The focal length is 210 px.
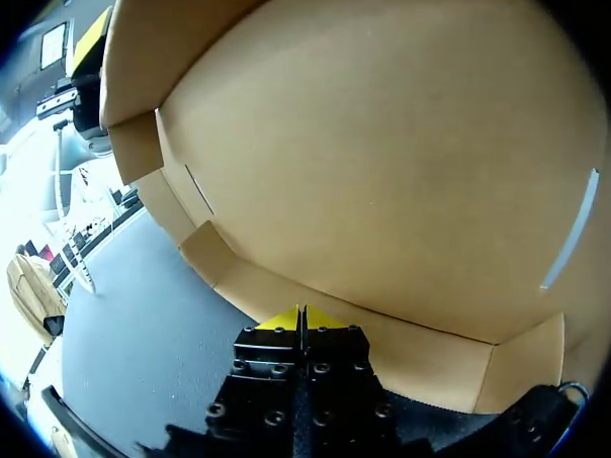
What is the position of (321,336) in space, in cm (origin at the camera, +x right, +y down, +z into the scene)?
(0.7, 4.4, 8.1)

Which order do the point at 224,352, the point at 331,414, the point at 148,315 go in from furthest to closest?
the point at 148,315
the point at 224,352
the point at 331,414

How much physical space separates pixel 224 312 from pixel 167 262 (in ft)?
0.440

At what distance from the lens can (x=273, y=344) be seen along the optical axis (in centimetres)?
7.4

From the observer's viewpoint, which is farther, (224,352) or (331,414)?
(224,352)

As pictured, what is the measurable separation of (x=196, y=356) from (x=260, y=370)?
0.068 m

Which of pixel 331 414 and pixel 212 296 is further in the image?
pixel 212 296

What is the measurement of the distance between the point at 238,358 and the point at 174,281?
0.146 metres

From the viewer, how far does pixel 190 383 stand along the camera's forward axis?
0.086 metres

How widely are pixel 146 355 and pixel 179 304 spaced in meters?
0.055

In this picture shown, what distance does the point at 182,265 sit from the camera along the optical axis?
0.202m

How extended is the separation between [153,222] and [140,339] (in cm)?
34.2

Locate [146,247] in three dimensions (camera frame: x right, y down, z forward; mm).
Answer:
(-260, 29, 277)

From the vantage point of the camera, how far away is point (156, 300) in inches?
6.20

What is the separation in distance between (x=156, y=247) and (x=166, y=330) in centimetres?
18.6

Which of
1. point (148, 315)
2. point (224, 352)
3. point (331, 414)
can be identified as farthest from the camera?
point (148, 315)

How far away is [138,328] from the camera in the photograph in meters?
0.130

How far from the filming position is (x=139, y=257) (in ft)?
0.832

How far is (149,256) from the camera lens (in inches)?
9.57

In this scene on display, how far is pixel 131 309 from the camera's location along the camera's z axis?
152 millimetres

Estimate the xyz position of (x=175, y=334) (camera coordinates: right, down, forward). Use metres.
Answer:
(-0.094, 0.076, 0.120)

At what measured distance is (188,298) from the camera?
0.151 m
